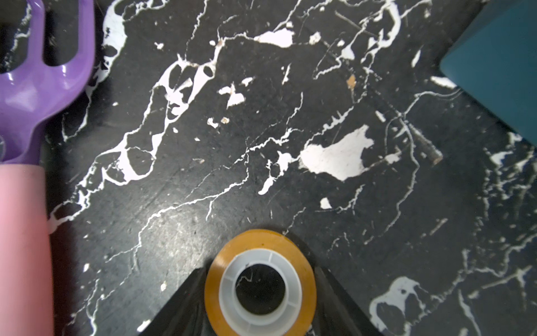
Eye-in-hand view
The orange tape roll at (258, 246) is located 1.7cm from the end effector's fingertips.
